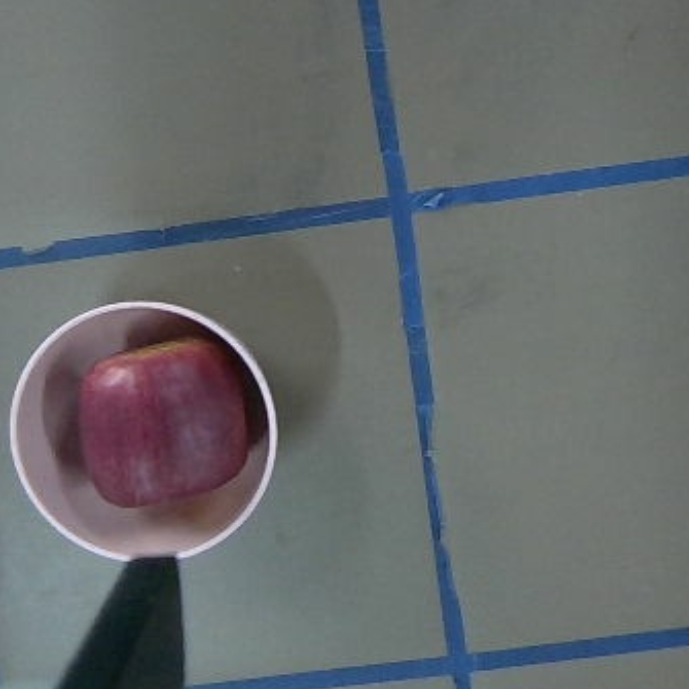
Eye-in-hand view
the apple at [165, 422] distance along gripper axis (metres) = 0.248
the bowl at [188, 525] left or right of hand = left
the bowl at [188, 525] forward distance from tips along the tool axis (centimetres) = 27.1
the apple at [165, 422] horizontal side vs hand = left
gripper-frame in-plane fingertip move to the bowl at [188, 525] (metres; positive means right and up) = -0.110, -0.108
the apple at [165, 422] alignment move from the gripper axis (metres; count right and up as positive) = -0.114, -0.052
